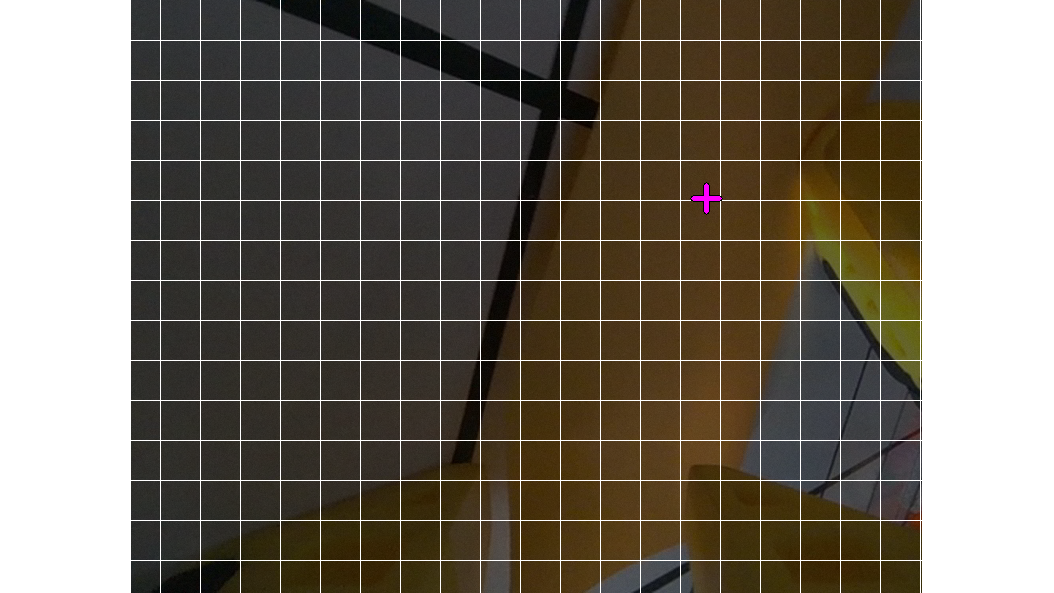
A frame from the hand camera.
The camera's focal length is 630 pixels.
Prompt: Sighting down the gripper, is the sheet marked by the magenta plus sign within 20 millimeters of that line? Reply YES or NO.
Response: NO

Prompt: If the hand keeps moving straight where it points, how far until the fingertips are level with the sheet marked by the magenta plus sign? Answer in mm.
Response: about 41 millimeters

